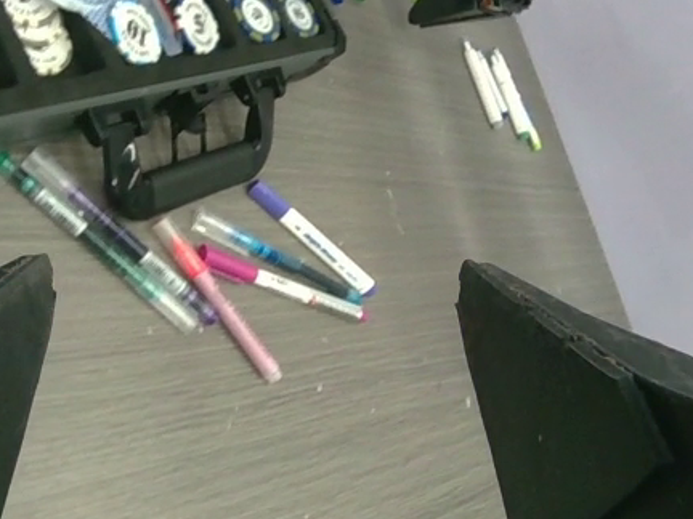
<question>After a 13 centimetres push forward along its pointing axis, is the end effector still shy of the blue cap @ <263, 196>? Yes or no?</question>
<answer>Yes</answer>
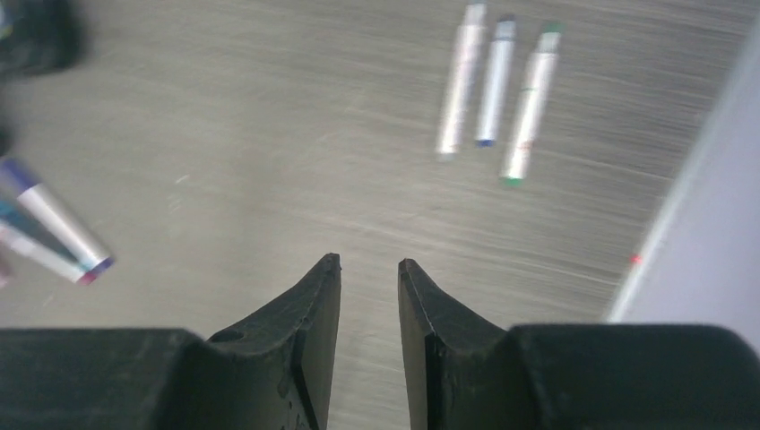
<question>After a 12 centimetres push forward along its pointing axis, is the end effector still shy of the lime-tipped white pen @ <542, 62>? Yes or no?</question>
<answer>Yes</answer>
